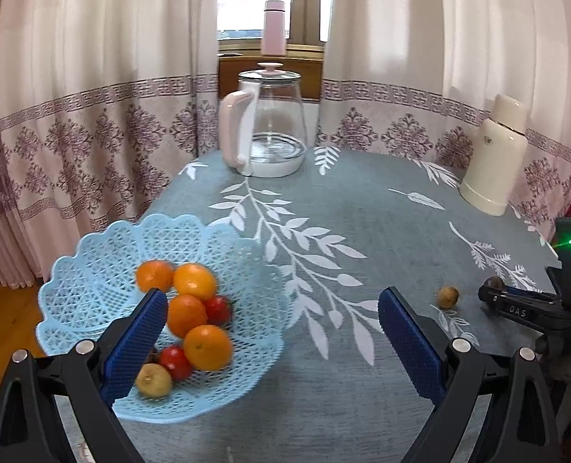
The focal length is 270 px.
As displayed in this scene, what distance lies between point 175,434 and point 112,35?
79.2 centimetres

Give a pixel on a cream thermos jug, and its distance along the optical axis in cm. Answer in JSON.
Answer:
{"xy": [493, 154], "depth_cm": 39.2}

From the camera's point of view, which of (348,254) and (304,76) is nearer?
(348,254)

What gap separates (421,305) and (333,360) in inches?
4.98

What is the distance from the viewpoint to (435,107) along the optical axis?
1.801 feet

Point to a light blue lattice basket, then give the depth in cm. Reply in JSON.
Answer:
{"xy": [100, 245], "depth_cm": 22.7}

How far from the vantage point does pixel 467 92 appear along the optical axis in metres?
0.531

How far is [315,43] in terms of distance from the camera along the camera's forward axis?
645 mm

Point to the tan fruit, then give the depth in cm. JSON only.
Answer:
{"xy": [448, 297], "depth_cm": 25.1}

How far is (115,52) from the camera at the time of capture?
1.517 feet

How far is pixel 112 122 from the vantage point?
559mm

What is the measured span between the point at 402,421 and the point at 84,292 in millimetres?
304

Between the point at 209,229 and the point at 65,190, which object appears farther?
the point at 65,190

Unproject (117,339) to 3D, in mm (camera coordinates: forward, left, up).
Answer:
(70, 54, -37)

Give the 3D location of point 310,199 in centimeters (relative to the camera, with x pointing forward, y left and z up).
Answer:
(42.4, -4.0, 5.1)

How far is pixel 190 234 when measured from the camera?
10.94 inches

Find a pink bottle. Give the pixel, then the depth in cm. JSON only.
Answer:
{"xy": [274, 28], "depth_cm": 52.9}

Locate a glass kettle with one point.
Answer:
(272, 123)

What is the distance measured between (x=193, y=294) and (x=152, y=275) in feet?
0.142

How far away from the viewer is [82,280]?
0.201 metres

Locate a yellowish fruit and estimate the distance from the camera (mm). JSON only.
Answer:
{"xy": [154, 381], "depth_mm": 144}

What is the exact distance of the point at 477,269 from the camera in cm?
30.8
